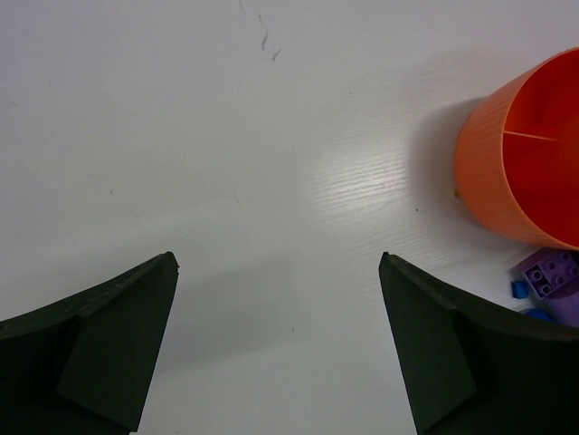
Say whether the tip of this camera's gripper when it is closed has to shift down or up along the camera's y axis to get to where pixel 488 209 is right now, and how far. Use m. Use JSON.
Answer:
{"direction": "up", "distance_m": 0.025}

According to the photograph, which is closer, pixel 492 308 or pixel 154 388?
pixel 492 308

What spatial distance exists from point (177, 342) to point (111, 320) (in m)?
0.26

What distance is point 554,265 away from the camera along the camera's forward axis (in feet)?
1.06

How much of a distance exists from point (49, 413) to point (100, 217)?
0.29 metres

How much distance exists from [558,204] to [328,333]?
0.757 ft

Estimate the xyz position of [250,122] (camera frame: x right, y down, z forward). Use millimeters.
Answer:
(-40, -89, 333)

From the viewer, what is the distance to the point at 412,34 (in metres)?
0.34

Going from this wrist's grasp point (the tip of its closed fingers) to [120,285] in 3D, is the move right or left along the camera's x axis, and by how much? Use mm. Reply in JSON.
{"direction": "left", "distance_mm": 46}

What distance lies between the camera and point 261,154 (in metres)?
0.33

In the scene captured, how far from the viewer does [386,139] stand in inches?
13.29

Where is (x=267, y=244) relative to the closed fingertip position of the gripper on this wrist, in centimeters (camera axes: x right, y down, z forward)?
(-1.7, 0.6, 18.5)

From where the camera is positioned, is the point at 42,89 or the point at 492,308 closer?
the point at 492,308

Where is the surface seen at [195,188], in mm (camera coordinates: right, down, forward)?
(-91, -28, 331)

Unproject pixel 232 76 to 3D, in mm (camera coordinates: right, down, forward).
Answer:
(-57, -133, 332)

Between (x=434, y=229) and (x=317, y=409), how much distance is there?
0.20m

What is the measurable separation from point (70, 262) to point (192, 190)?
13.2cm

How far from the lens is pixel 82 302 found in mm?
93

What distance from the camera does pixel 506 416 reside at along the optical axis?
0.07 m

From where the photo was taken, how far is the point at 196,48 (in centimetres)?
33.1

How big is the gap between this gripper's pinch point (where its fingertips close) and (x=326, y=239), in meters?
0.19

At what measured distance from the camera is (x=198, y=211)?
0.33 meters

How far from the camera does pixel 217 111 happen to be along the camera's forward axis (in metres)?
0.33

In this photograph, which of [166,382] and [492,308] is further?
[166,382]

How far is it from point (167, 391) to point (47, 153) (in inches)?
9.79
